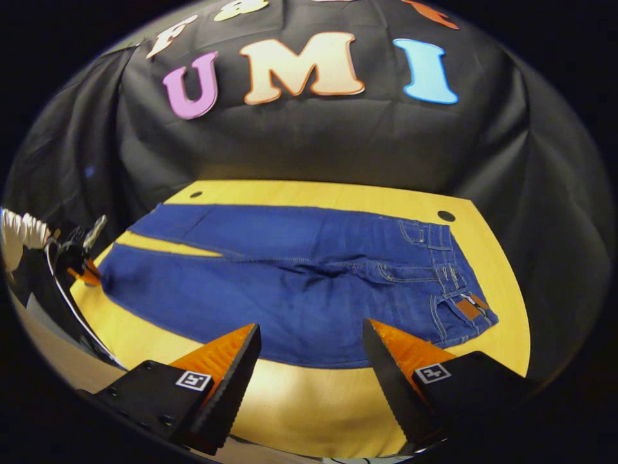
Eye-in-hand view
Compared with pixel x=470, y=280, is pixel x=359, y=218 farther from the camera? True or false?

True.

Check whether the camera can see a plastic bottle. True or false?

False.

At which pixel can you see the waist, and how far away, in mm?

x=450, y=271, 300 mm

